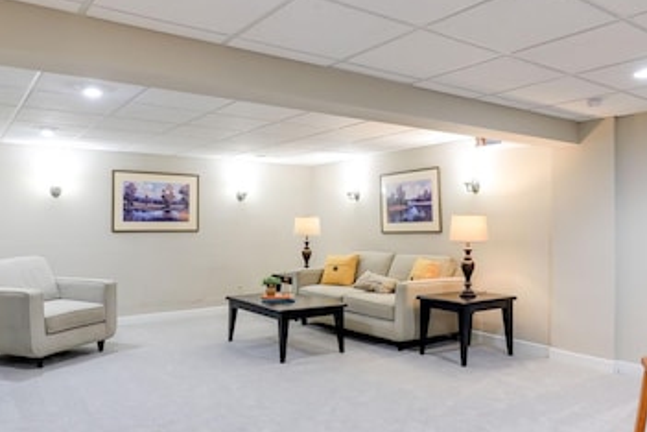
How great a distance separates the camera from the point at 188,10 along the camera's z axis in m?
2.60

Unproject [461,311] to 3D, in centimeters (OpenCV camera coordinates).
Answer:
(127, 86, 507)

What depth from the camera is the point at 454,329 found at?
600 centimetres

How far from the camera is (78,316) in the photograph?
5.48 meters

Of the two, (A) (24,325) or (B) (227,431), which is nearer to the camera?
(B) (227,431)

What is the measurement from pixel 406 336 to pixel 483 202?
1685 millimetres

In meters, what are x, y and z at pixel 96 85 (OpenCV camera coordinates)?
(-1.57, -0.91, 4.13)

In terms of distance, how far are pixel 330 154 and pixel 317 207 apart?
1.39 metres

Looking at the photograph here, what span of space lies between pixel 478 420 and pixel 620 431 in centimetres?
84

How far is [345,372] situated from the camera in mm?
4840

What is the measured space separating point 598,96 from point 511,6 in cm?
192

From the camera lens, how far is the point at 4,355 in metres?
5.57

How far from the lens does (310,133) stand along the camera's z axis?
602cm

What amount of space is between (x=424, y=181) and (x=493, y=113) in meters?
2.47

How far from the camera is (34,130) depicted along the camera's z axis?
5925 mm

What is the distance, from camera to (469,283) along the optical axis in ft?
18.2

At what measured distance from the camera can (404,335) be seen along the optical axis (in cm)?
556

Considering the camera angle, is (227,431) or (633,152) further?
(633,152)

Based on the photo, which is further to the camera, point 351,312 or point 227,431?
point 351,312

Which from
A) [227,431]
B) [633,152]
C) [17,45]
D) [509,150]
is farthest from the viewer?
[509,150]

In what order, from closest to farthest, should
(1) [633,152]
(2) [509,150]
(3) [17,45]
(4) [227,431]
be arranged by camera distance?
(3) [17,45]
(4) [227,431]
(1) [633,152]
(2) [509,150]

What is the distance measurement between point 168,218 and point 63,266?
1365 mm

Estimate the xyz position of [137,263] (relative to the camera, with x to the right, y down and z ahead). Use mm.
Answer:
(-2354, 605, 7499)
